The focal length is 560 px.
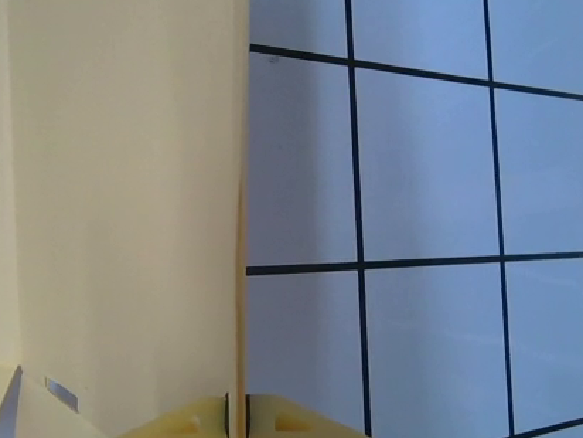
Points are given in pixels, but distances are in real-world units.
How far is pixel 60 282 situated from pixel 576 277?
317mm

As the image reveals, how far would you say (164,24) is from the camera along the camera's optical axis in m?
0.115

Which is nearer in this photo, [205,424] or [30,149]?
[205,424]

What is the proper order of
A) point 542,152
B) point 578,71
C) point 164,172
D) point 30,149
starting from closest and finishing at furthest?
1. point 164,172
2. point 30,149
3. point 542,152
4. point 578,71

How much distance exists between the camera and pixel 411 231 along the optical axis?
0.964 feet

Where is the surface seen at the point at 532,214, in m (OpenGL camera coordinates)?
(0.141, 0.002, -0.345)

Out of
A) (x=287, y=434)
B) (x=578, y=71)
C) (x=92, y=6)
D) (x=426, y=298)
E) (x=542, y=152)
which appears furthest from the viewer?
(x=578, y=71)

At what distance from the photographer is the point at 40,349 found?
0.553ft

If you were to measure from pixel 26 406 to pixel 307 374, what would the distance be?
0.123m

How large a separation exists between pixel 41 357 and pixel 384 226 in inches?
6.88

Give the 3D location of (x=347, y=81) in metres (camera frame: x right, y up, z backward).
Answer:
(0.027, 0.067, -0.279)

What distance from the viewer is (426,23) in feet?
1.020

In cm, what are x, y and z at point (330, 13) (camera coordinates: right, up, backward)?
(1.8, 10.0, -27.7)

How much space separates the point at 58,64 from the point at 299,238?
0.136 meters

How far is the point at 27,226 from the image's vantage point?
6.78 inches

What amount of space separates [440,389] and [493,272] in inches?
2.85

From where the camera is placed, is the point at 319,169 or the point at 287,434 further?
the point at 319,169

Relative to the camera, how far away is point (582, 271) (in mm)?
366

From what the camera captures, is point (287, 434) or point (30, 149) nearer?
point (287, 434)

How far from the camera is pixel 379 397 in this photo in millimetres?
275

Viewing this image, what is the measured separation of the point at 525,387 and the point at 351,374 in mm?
124

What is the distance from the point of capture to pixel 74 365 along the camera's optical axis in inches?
6.01

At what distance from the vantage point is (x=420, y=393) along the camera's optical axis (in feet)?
0.948
